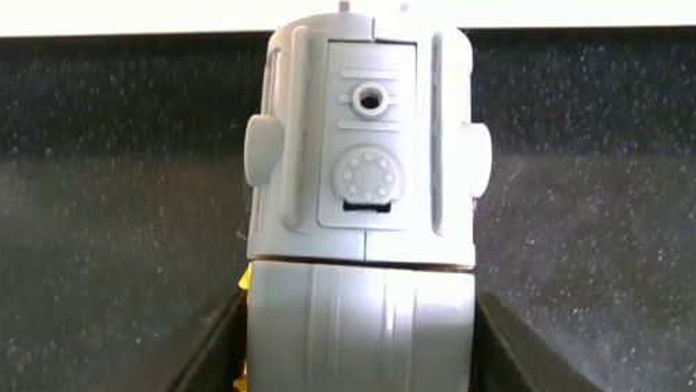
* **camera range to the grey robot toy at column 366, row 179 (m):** 0.08
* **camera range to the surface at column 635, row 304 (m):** 0.22
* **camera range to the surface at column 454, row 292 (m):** 0.08
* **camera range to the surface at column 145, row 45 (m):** 0.26
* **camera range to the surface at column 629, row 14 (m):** 0.16
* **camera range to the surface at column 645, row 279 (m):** 0.22
